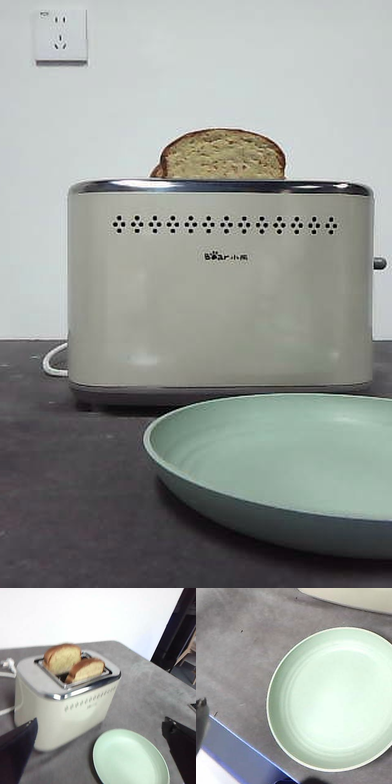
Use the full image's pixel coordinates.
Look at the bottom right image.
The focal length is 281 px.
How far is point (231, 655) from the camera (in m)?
0.51
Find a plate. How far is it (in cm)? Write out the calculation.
Location: (340, 696)
Edge pixels: (319, 771), (356, 627)
Size in pixels = sqrt((356 - 319)^2 + (771 - 627)^2) = 149 px
Real size ≈ 20.2 cm
Depth = focal length * real size / size in pixels = 281 * 20.2 / 149 = 38.1 cm
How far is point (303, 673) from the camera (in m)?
0.42
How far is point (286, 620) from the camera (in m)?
0.50
